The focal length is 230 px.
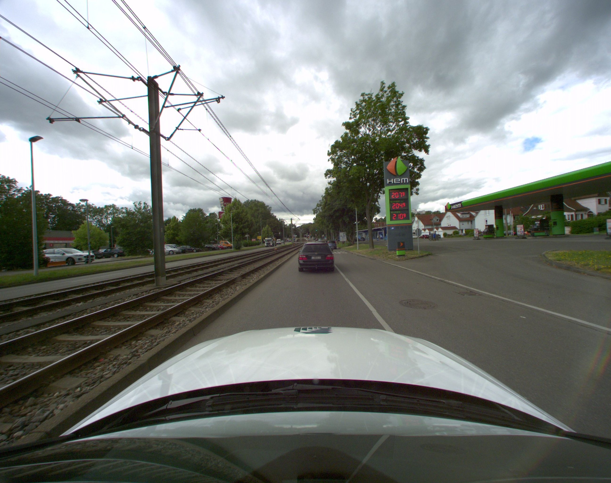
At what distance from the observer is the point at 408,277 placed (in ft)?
29.7

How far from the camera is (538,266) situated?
9329 millimetres

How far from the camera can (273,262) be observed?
16.0 m

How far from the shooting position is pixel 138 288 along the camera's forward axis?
314 inches

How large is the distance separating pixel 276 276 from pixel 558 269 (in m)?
10.8

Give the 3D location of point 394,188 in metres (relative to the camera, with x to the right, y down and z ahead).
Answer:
(7.05, -4.24, 18.96)

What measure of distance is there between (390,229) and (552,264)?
34.4 ft

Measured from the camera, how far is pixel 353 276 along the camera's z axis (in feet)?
31.6

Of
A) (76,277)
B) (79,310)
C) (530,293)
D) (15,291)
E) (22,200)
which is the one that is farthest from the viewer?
(22,200)

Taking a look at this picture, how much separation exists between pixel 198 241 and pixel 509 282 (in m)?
48.3

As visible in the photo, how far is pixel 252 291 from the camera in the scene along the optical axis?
278 inches

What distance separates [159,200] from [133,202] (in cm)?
2966

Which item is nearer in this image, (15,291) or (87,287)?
(87,287)

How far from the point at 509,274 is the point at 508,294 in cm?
310

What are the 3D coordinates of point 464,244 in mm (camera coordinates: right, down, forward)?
(14420, 440, 21342)

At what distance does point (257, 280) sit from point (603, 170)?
25.4 metres

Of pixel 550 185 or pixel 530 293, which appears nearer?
pixel 530 293

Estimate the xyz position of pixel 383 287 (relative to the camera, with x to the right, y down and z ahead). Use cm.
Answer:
(238, 150, 737)

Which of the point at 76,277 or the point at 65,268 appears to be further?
the point at 65,268

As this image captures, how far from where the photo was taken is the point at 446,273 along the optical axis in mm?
9487

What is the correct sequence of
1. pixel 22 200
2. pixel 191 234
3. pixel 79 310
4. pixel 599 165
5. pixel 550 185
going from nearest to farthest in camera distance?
1. pixel 79 310
2. pixel 599 165
3. pixel 22 200
4. pixel 550 185
5. pixel 191 234

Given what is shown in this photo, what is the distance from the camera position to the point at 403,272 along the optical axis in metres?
10.4

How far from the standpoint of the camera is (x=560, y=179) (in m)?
19.4
